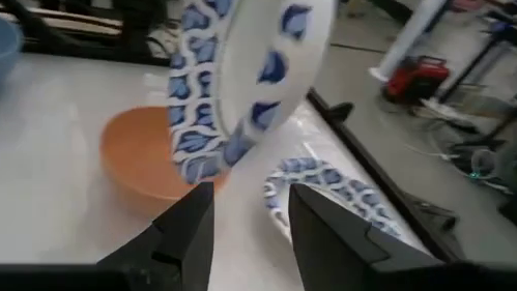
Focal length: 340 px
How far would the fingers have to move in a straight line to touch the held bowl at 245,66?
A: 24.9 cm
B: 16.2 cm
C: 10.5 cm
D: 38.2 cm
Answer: B
